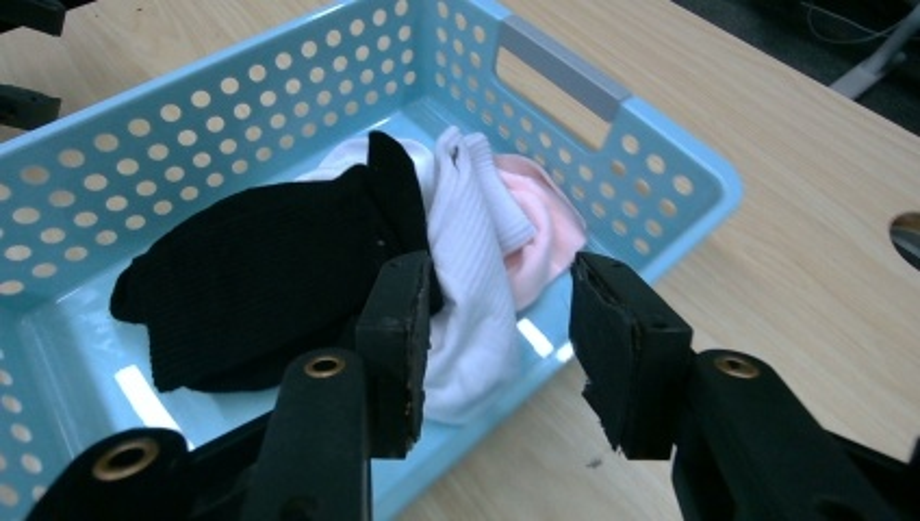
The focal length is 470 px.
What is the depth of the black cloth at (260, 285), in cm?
21.2
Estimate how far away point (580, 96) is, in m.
0.223
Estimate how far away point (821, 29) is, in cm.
138.4
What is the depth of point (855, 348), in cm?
24.0
